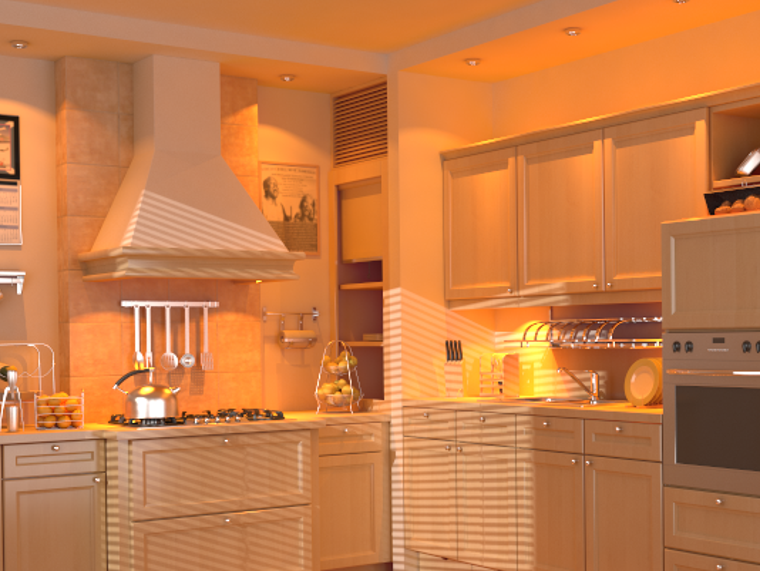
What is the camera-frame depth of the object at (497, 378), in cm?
638.0
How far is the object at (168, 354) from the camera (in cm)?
615.0
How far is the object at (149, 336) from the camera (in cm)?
609.5
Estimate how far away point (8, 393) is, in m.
5.418
